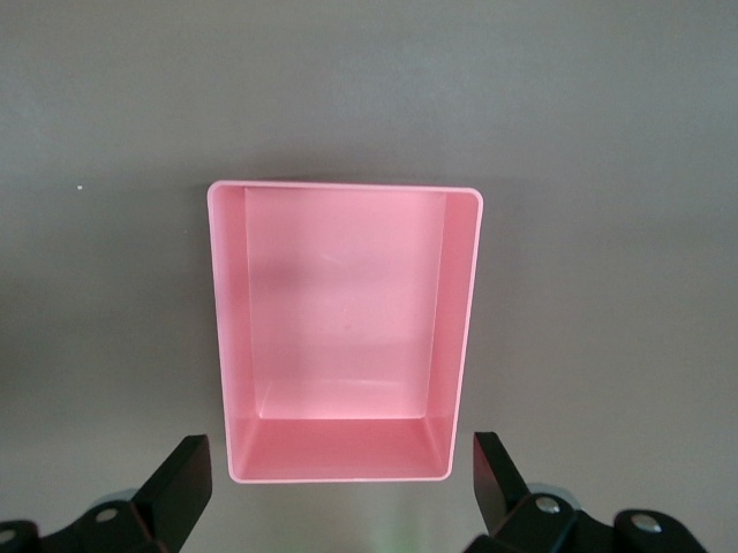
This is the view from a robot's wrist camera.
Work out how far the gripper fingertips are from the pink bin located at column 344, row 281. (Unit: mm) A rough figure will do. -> about 357 mm
